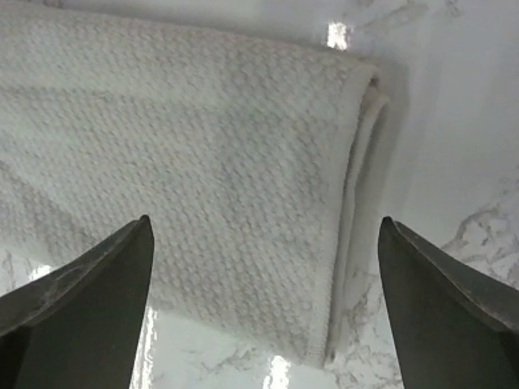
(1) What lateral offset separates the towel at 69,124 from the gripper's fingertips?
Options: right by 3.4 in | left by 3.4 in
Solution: left by 3.4 in
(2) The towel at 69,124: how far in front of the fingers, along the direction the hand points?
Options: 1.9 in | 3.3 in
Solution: 3.3 in
